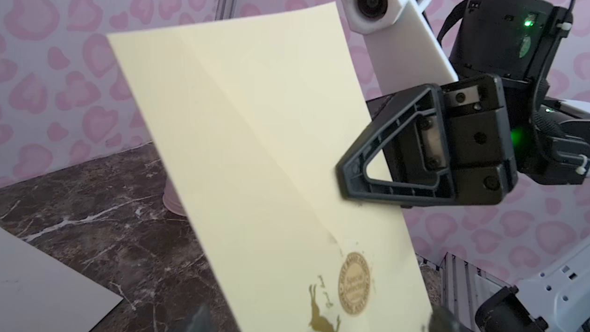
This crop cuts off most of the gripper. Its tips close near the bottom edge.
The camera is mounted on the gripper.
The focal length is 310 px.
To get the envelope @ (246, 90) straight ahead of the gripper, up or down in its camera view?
Judging by the wrist camera, the tool tip reaches alignment with the envelope @ (246, 90) by moving up.
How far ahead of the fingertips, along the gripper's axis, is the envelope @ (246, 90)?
The envelope @ (246, 90) lies ahead of the gripper tips, along the gripper axis, by 4.3 cm.
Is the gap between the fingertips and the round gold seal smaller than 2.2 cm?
no
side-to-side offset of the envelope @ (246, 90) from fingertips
Relative to the jaws, the side-to-side position of the envelope @ (246, 90) is 2.5 cm left.
